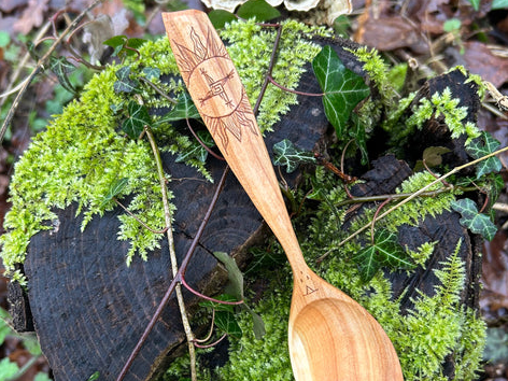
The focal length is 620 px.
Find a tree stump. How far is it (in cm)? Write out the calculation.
Location: (130, 297)
Opposite edges: (24, 329), (473, 100)
Span in pixels = sqrt((473 - 24)^2 + (329 - 100)^2) = 504 px
Physical span ≈ 25.8 cm
Depth = focal length * physical span / span in pixels = 620 * 25.8 / 504 = 31.7 cm
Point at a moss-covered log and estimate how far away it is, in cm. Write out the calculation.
Location: (326, 215)
Opposite edges: (3, 250), (477, 276)
Span in pixels = sqrt((477 - 3)^2 + (276 - 250)^2) = 475 px
Physical span ≈ 25.2 cm
Depth = focal length * physical span / span in pixels = 620 * 25.2 / 475 = 32.9 cm
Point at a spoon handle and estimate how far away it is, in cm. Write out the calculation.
Location: (229, 118)
Opposite edges: (180, 13), (300, 267)
Span in pixels = sqrt((300 - 180)^2 + (267 - 13)^2) = 281 px
Physical span ≈ 14.5 cm
Depth = focal length * physical span / span in pixels = 620 * 14.5 / 281 = 32.0 cm
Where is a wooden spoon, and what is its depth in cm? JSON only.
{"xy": [318, 308], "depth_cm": 32.1}
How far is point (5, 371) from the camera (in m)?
0.44
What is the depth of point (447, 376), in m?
0.32
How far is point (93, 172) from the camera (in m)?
0.34
